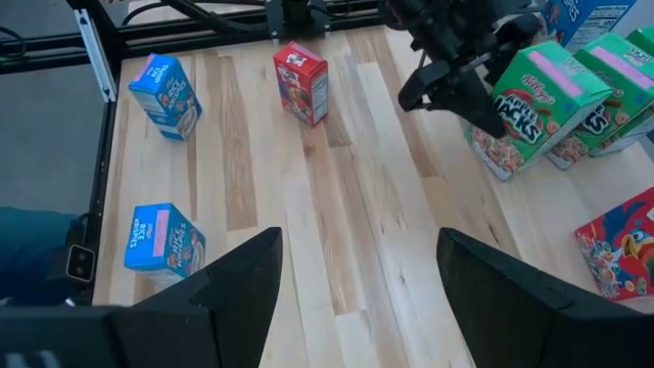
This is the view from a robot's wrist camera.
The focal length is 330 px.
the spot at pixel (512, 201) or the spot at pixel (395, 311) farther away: spot at pixel (395, 311)
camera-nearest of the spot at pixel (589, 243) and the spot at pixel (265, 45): spot at pixel (589, 243)
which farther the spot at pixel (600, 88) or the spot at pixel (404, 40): spot at pixel (404, 40)
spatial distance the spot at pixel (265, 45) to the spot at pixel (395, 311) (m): 0.56
